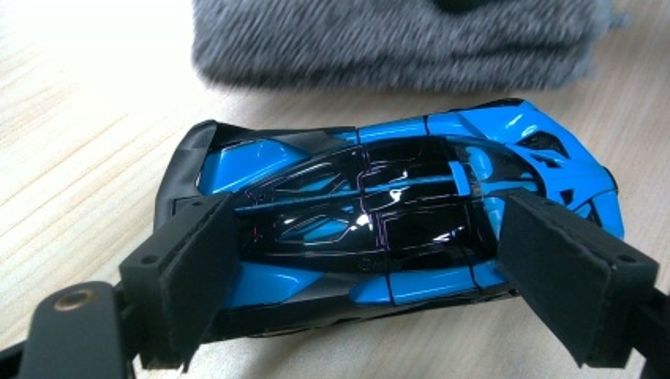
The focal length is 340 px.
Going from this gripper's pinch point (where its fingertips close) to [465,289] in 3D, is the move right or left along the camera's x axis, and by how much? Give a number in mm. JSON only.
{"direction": "right", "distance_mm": 24}

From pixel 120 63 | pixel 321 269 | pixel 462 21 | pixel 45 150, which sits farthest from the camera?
pixel 120 63

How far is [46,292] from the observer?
4.83 inches

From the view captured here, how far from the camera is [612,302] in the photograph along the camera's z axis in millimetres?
58

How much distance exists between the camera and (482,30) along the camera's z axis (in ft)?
0.414

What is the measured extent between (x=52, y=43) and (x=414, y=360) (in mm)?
230

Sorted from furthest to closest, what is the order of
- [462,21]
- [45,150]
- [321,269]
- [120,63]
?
1. [120,63]
2. [45,150]
3. [462,21]
4. [321,269]

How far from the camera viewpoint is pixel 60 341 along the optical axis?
0.162ft

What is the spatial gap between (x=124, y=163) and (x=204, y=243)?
0.327ft

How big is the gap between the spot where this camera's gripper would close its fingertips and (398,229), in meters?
0.025

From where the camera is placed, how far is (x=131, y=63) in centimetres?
17.2

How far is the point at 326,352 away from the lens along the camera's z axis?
112 millimetres

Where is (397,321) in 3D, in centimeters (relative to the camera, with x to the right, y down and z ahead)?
(2.1, 4.5, 11.6)

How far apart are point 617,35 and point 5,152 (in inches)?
11.69

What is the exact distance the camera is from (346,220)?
0.299ft

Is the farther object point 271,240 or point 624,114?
point 624,114

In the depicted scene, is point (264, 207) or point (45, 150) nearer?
point (264, 207)

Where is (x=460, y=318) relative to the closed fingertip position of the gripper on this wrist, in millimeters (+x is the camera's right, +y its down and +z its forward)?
(33, 36, 3)

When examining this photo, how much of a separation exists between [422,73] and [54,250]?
6.17 inches

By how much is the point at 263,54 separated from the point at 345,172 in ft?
0.191

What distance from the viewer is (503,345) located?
0.112 metres

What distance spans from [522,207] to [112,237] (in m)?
0.140

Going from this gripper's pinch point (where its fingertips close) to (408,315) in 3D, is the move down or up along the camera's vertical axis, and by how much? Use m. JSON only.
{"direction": "down", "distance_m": 0.035}

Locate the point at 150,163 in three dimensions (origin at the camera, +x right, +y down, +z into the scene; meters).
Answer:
(-0.079, -0.011, 0.146)

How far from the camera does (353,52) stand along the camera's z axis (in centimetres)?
12.5

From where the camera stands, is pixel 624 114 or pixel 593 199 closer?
pixel 593 199

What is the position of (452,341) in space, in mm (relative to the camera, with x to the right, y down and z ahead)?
(39, 50, 113)
